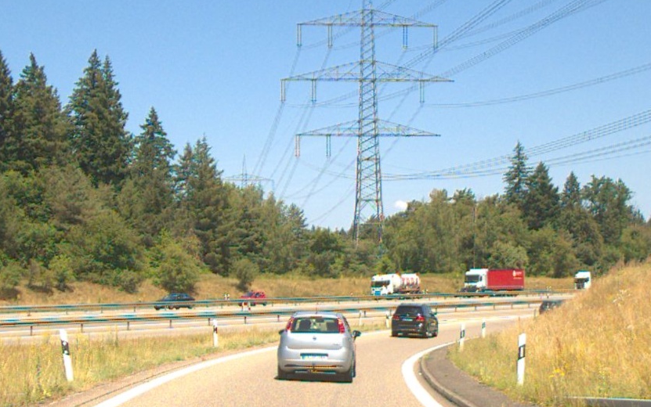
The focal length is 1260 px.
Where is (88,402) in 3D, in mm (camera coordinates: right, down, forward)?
(-3705, 2955, 19471)

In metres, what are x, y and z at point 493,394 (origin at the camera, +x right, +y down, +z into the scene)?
(2.96, 3.21, 22.26)

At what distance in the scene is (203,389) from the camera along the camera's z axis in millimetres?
23410

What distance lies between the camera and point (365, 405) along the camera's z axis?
20865 millimetres

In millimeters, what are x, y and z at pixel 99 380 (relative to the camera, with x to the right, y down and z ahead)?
(-4530, 3380, 25010)

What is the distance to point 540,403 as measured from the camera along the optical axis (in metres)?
19.6

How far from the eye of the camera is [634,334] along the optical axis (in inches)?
1036

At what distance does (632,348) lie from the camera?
2633 centimetres

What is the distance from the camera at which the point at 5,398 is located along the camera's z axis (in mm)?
17967

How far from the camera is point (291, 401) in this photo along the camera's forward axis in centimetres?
2106

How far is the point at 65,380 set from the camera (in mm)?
22333

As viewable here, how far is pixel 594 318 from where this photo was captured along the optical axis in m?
35.3
